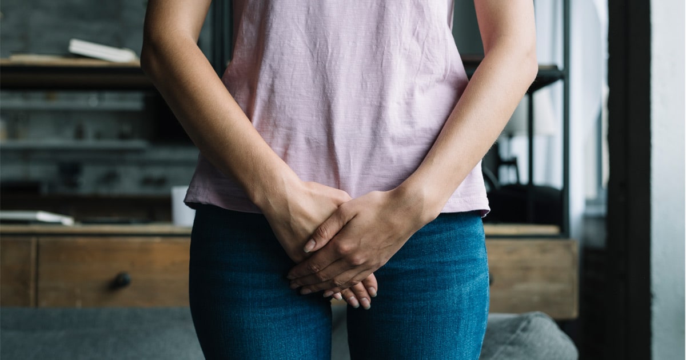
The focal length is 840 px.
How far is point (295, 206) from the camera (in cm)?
98.4
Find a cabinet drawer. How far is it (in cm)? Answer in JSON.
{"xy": [110, 263], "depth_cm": 214.5}
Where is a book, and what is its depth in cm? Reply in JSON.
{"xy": [102, 51], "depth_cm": 233.6}
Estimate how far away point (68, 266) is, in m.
2.143
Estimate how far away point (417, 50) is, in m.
1.070
